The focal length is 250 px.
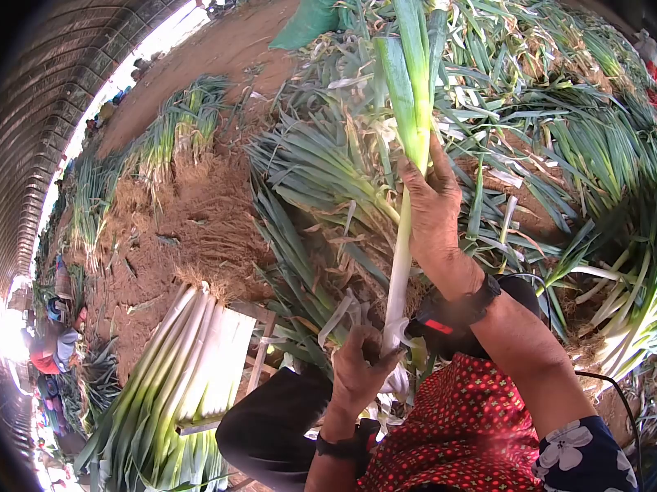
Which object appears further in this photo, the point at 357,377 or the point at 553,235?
the point at 553,235

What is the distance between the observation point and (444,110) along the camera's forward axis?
866mm

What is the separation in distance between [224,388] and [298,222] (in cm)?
65.6

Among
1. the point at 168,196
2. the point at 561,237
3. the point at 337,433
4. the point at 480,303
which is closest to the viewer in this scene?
the point at 480,303

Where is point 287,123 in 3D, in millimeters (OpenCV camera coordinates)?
(-186, -534, 995)

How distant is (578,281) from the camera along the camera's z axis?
537mm

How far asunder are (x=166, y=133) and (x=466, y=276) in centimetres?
193.4

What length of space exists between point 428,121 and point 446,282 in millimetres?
200

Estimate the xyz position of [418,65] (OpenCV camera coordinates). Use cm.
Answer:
(10.9, -23.2, 24.5)

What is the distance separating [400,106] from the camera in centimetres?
26.1

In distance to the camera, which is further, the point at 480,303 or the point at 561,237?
the point at 561,237

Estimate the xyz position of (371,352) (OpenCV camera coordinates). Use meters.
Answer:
(0.062, 0.158, 0.348)

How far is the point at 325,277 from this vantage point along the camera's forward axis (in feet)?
2.794

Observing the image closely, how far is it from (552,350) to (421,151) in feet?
0.957

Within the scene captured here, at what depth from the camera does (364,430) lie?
1.032 feet

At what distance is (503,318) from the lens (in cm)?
22.0

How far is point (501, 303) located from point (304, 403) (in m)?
0.509

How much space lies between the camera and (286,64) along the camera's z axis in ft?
5.305

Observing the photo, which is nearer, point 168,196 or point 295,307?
point 295,307

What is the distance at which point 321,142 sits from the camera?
86.1 cm

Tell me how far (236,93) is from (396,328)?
6.850 ft

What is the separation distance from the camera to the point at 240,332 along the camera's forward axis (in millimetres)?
650

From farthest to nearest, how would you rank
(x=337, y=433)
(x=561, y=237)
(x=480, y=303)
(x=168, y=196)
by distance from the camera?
(x=168, y=196) > (x=561, y=237) > (x=337, y=433) > (x=480, y=303)
